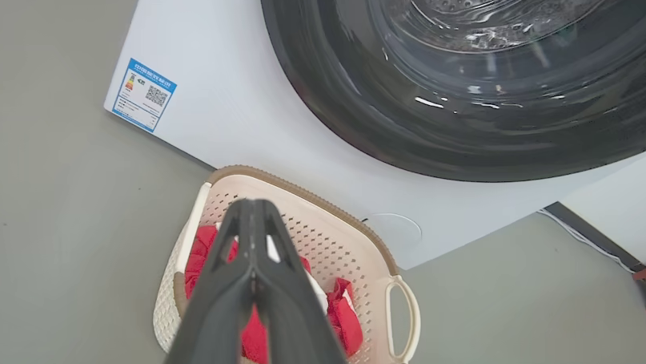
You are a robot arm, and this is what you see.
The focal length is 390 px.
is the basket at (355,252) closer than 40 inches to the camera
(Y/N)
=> Y
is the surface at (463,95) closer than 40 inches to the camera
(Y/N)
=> Y
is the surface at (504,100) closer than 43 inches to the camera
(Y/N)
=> Y
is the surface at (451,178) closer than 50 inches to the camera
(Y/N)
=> Y
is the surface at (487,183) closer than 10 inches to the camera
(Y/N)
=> N
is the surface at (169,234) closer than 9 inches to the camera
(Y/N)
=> N
